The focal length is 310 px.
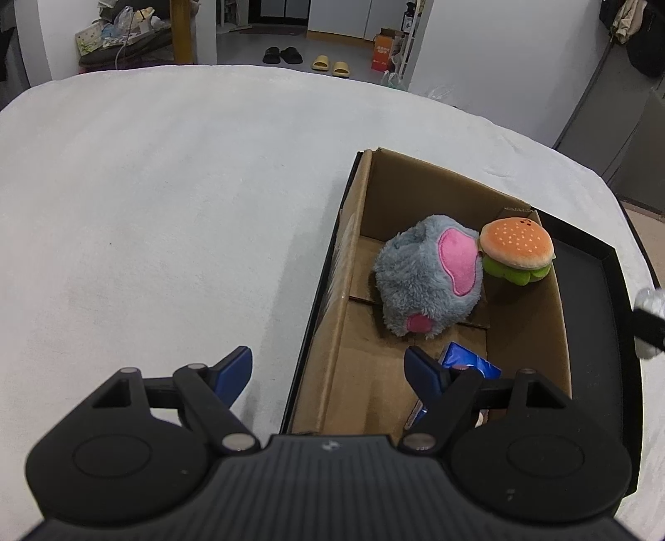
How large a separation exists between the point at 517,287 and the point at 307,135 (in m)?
0.335

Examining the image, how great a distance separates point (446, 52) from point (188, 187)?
142.6cm

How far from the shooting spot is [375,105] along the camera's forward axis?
0.497m

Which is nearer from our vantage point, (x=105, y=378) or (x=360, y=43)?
(x=105, y=378)

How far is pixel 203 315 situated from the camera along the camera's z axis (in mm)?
242

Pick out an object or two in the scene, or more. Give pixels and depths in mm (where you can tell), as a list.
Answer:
- table (166, 208): 302 mm
- blue packet (466, 364)
- cardboard box (358, 266)
- black tray (594, 291): 311 mm
- plush burger (518, 252): 182 mm

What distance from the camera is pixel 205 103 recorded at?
1.443 feet

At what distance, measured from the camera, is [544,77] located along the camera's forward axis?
1029mm

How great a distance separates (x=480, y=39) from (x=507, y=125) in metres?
0.516

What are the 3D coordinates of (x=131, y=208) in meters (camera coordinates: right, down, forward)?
(-0.225, -0.076, 0.296)

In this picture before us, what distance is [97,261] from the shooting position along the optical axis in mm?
253

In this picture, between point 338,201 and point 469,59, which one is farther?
point 469,59

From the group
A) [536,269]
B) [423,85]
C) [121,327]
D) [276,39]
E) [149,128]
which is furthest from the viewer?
[276,39]

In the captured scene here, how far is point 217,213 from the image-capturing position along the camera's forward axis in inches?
12.04

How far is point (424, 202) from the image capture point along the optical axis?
24.7cm

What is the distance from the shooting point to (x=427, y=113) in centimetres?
51.4

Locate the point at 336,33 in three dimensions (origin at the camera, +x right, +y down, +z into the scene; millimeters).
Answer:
(65, -2031, 2021)

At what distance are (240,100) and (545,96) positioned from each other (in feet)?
5.155
